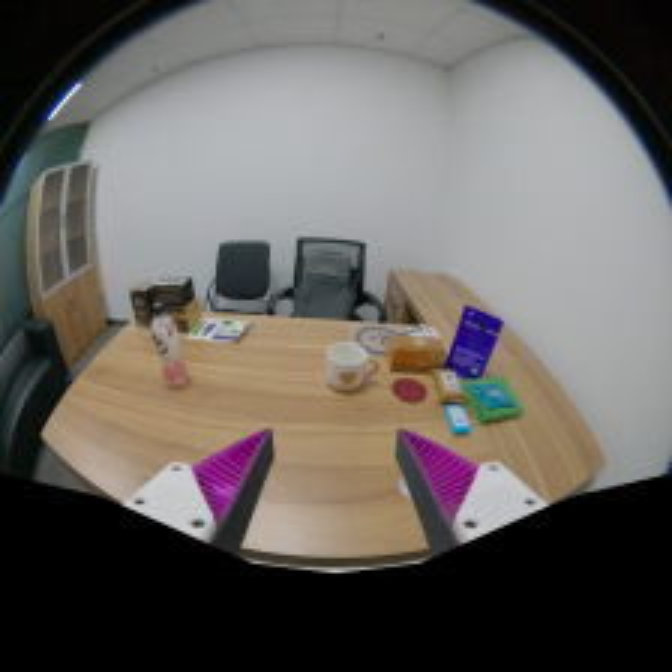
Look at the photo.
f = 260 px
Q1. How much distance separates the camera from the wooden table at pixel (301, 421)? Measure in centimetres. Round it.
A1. 52 centimeters

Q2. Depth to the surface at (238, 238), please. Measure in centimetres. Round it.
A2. 178 centimeters

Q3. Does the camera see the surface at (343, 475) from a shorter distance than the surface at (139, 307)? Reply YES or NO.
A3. YES

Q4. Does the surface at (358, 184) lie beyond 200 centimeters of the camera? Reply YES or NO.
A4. NO

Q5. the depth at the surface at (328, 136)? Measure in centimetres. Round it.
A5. 144 centimeters

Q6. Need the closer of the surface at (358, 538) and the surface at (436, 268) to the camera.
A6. the surface at (358, 538)

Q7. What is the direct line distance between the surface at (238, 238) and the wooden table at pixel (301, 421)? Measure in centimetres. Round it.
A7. 169 centimeters

